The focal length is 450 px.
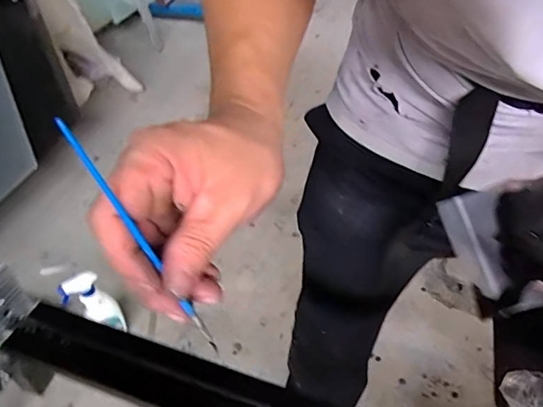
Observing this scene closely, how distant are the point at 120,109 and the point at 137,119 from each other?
3.35 inches

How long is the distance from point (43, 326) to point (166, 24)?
234.4 cm

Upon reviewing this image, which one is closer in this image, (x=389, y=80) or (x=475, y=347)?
(x=389, y=80)

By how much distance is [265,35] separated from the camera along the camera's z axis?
0.319m

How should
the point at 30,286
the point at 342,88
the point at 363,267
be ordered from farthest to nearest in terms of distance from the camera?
1. the point at 30,286
2. the point at 363,267
3. the point at 342,88

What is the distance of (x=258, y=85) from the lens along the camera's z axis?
0.295 meters

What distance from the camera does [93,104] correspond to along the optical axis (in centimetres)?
191.2

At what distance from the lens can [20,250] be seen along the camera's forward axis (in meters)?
1.385

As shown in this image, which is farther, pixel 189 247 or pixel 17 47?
pixel 17 47

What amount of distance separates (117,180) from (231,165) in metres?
0.059

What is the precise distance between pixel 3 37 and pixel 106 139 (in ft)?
1.896

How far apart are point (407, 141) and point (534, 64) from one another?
0.586 ft

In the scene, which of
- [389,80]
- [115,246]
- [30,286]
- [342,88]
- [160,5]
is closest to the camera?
[115,246]

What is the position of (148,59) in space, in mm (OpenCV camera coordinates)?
(-597, -706, 2242)

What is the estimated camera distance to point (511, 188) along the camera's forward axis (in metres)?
0.236

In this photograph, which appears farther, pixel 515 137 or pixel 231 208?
pixel 515 137

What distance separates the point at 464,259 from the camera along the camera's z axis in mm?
229

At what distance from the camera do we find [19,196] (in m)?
1.408

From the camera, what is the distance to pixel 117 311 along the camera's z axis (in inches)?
45.56

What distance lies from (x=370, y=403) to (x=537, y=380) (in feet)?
2.643

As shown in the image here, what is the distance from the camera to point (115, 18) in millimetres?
2260

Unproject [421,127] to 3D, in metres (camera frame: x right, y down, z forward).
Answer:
(0.145, -0.074, 0.427)

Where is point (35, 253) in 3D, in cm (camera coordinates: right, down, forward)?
(-71.6, 15.4, 141.6)
